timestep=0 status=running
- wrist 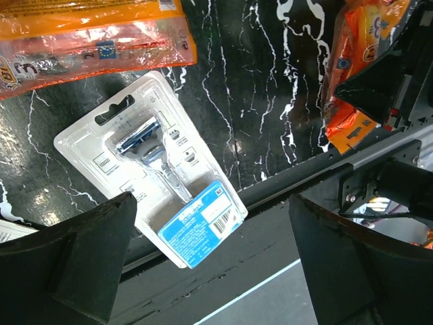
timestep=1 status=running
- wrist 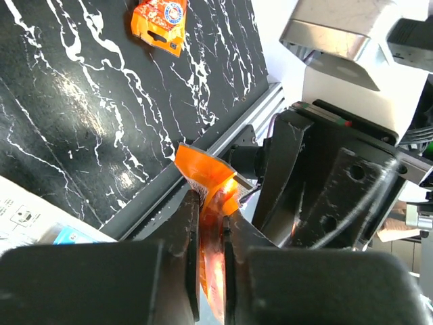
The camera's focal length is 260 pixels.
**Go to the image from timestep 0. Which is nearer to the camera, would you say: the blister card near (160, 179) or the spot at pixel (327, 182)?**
the blister card near (160, 179)

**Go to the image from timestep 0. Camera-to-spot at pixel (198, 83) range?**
24.4 cm

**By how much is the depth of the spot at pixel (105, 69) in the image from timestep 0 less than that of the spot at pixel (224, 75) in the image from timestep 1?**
30.5 cm

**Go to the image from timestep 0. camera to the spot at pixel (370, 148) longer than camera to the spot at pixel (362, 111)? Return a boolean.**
true

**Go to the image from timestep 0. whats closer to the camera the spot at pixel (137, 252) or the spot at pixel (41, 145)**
the spot at pixel (41, 145)

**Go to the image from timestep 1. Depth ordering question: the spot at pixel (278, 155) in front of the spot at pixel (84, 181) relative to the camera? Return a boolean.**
true

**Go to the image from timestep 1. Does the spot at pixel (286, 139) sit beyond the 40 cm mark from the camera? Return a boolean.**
false

